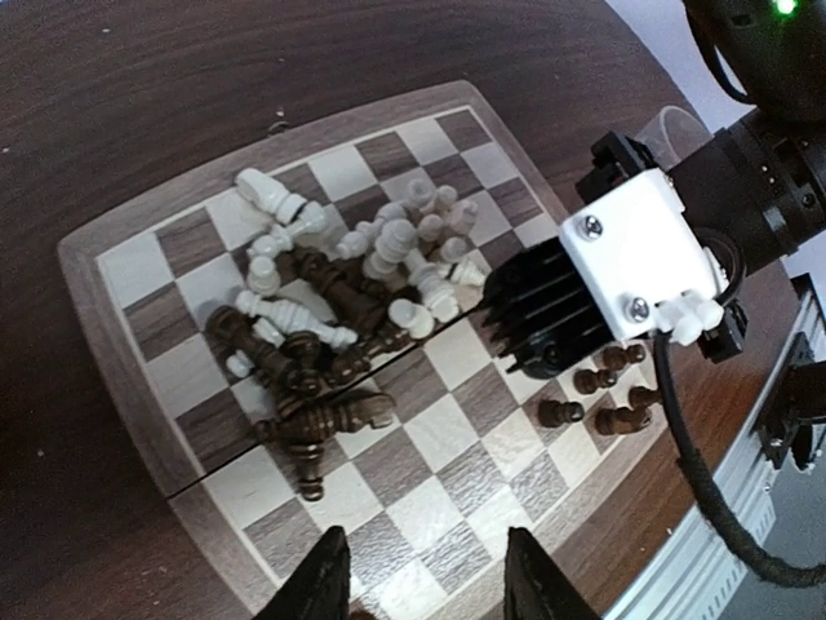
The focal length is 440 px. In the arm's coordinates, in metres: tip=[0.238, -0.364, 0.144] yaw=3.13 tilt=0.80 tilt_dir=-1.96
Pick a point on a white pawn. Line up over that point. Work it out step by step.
White pawn: at (408, 315)
Going straight down, the gripper lands at: (348, 500)
Error right in the image ≈ 0.015 m
Error up in the image ≈ 0.081 m
Image right, in the arm's axes = (cos(yaw), sin(yaw)) = (cos(3.13), sin(3.13)) = (-1.000, 0.012)
Image up, in the arm's axes = (-sin(yaw), cos(yaw)) = (-0.012, -1.000)
Move = error right × image right + error up × image up = 0.015 × (-1.000, 0.012) + 0.081 × (-0.012, -1.000) = (-0.016, -0.081) m
Target = tip + move = (0.238, -0.364) + (-0.016, -0.081) = (0.222, -0.445) m
Distance to move = √((-0.016)² + (-0.081)²) = 0.083 m
Already lined up (within 0.02 m)? 0.083 ≥ 0.02, so no
